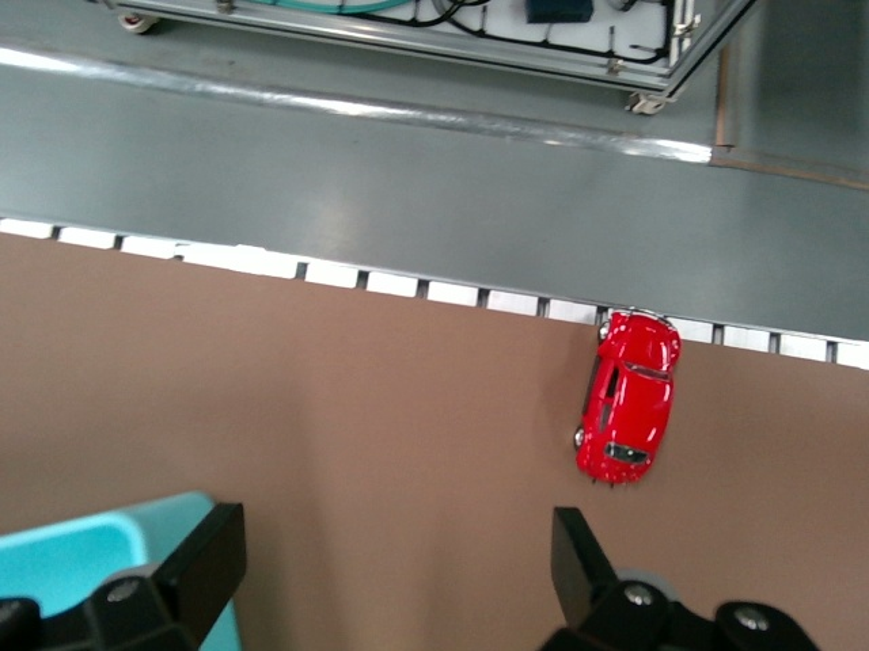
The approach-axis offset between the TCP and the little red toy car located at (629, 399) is 6 in.
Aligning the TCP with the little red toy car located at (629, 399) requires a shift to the right.
